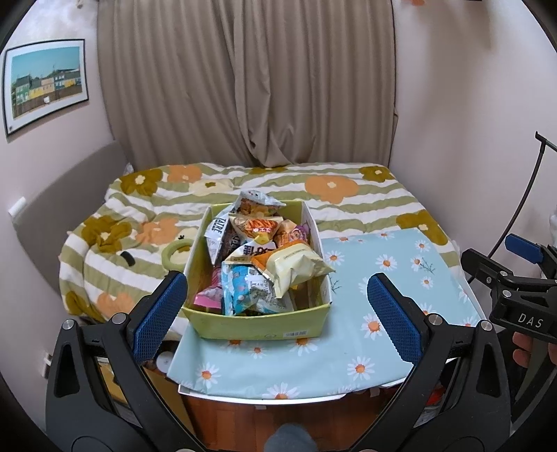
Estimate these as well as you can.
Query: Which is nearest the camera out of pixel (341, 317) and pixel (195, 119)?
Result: Pixel (341, 317).
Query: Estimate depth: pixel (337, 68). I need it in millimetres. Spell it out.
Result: One thousand two hundred five millimetres.
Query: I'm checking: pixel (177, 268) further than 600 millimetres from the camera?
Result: Yep.
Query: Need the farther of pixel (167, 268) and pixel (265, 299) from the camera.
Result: Pixel (167, 268).
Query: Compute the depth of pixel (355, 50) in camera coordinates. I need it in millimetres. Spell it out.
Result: One thousand one hundred sixteen millimetres.
